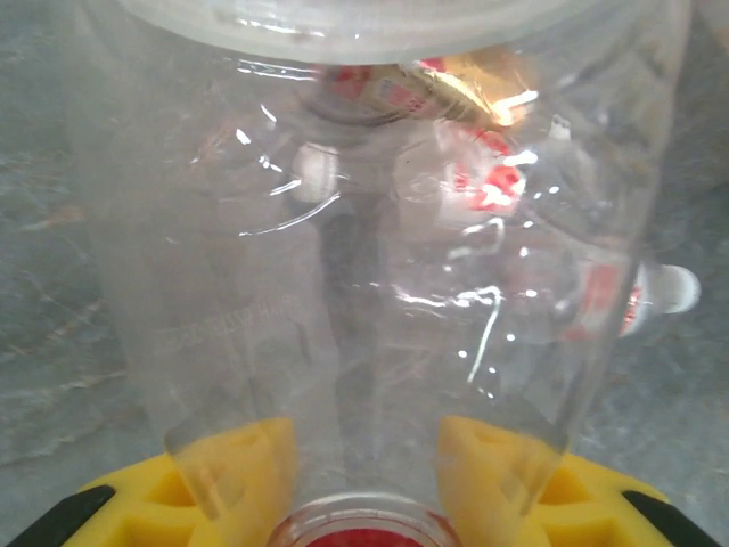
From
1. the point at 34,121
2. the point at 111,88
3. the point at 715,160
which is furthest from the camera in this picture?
the point at 715,160

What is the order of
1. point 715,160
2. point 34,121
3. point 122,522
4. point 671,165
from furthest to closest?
point 715,160
point 671,165
point 34,121
point 122,522

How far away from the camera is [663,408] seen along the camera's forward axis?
0.301m

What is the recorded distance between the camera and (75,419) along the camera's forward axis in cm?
18.8

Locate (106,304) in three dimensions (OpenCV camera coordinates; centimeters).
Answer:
(-11.9, 1.4, 20.9)

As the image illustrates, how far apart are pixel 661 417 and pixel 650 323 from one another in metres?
0.069

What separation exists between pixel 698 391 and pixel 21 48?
0.481m

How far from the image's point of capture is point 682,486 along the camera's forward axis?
0.924 ft

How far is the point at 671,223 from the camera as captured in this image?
1.256 ft

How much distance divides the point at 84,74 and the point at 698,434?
44.8 centimetres

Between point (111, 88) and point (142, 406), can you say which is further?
point (111, 88)

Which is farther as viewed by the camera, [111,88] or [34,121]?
[111,88]

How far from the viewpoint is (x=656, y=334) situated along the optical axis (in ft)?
1.067

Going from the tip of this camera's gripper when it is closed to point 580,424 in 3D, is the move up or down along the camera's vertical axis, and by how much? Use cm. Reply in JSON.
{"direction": "down", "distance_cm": 5.7}

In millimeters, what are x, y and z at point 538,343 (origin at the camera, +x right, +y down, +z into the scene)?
(114, 44, 285)

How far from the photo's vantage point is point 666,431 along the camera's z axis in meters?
0.294

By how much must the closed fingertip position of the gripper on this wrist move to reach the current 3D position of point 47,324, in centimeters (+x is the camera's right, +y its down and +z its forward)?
(-14.0, -1.3, 10.4)

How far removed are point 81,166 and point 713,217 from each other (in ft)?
1.651

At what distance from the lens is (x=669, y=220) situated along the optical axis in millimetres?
383

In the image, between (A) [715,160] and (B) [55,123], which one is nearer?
(B) [55,123]

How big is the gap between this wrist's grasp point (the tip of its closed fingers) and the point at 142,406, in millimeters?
145

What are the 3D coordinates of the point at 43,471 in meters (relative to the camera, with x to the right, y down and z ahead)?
(-0.126, 0.079, 0.178)

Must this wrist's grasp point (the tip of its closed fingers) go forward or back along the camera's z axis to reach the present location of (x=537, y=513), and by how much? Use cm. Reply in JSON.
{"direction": "back", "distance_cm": 3.5}

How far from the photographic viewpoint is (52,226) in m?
0.214

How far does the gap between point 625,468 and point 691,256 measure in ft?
0.674

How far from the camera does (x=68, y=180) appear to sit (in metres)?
0.224

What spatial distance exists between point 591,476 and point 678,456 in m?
0.296
